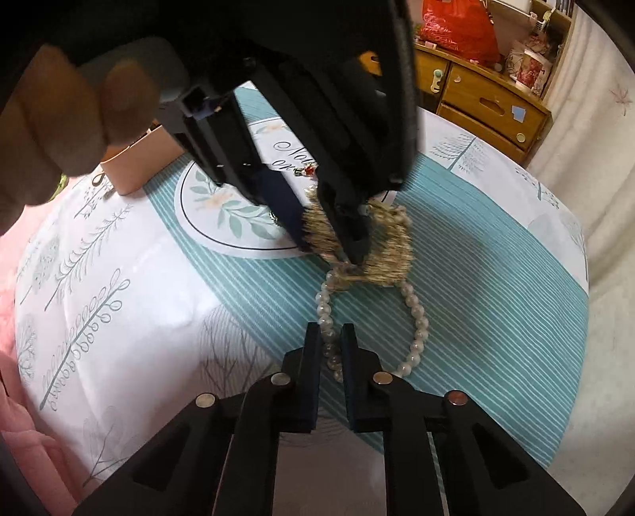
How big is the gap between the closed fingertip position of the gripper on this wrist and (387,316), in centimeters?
3.5

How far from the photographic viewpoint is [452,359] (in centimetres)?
12.2

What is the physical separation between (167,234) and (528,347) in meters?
0.282

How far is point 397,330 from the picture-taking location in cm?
13.0

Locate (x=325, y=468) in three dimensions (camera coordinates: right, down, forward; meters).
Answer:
(-0.001, 0.099, 0.092)

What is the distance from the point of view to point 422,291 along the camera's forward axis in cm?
14.0

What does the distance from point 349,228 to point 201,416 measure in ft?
0.308

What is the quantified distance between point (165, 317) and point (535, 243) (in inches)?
12.28

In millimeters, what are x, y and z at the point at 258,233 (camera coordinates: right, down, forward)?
(-46, -25, 158)

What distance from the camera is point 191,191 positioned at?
178 millimetres

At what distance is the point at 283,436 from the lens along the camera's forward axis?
100 mm

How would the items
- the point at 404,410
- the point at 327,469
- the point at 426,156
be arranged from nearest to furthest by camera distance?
the point at 404,410
the point at 327,469
the point at 426,156

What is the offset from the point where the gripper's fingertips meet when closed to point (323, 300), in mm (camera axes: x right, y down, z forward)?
(-3, -20, 5)

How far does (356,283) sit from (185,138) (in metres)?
0.130

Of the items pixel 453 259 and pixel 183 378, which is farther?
pixel 453 259

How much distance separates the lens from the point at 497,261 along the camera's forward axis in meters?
0.157

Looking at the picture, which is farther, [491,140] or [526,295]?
[491,140]

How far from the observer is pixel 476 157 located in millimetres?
227

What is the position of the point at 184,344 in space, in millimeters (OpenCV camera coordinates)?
(-84, 43, 120)

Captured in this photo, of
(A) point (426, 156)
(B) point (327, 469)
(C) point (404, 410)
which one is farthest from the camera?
(A) point (426, 156)

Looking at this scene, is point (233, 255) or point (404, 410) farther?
point (233, 255)

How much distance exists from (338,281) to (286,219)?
0.151ft

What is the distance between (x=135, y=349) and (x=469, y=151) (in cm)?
37.5

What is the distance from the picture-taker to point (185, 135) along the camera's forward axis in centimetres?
10.1

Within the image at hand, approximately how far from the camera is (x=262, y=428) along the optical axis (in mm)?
55

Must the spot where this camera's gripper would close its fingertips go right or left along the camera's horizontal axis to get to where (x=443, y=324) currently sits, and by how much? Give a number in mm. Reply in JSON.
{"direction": "right", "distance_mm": 69}

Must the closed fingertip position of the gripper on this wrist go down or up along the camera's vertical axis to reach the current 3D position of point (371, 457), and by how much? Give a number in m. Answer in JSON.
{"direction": "down", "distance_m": 0.059}
